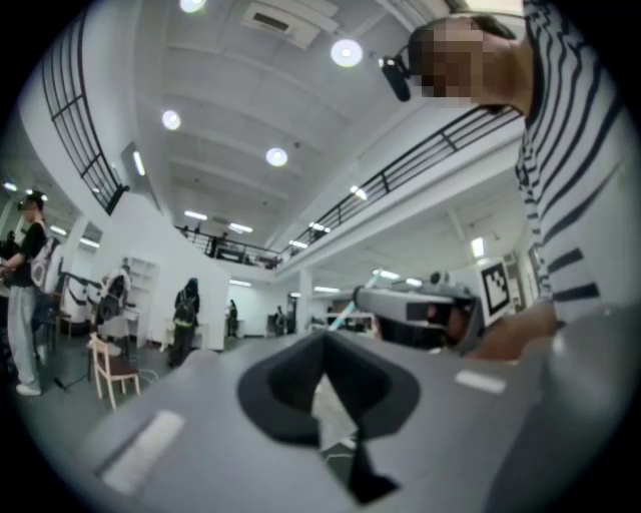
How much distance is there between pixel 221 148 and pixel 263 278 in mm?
5002

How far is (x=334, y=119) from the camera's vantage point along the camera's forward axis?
3.421 m

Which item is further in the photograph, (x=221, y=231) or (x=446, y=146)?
(x=221, y=231)

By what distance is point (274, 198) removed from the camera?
6.461m

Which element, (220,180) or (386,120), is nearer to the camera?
(386,120)

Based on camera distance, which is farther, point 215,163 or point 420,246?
point 215,163

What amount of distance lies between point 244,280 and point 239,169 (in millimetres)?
4330

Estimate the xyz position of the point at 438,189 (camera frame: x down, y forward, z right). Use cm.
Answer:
(-85.5, 158.5, 151.7)

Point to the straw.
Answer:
(341, 319)

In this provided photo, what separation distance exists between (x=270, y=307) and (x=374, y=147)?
6.991 m

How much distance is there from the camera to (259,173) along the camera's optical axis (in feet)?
17.126

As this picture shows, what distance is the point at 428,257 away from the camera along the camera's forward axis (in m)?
3.733

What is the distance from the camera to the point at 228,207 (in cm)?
681.9

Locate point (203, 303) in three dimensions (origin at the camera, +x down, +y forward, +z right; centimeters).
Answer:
(115.3, 302.4, -283.9)

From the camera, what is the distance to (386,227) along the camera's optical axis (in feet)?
7.279

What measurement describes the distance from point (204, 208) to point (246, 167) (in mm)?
3930

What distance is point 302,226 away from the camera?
26.107 ft

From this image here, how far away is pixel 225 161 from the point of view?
14.917 feet
